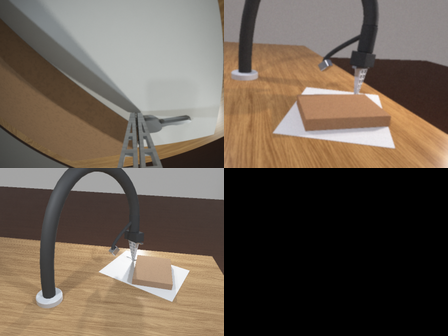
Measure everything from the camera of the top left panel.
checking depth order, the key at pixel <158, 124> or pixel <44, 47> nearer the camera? pixel <44, 47>
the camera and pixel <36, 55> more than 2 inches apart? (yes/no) Yes.
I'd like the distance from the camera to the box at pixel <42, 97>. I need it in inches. 3.6
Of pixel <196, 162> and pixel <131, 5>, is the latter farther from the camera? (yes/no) No.
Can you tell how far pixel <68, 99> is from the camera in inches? 4.0
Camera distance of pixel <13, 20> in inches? 3.3
